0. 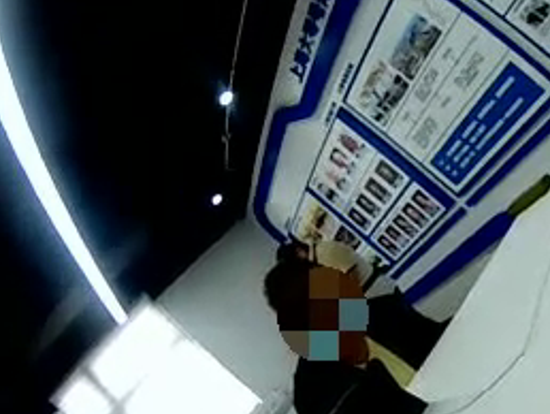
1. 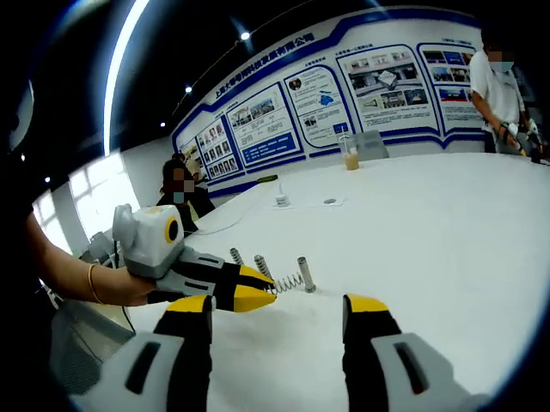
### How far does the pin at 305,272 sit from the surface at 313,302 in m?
0.05

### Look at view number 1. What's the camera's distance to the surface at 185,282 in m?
0.16

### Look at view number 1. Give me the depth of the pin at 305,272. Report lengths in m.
0.23

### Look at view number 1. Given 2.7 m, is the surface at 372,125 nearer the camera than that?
Yes

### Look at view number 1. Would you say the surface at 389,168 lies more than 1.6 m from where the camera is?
No

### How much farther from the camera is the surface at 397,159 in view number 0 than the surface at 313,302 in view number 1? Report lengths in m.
2.92

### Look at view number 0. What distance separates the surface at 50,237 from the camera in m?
3.45

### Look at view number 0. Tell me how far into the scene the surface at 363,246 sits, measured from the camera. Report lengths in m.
4.14

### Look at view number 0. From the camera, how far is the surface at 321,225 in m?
4.45

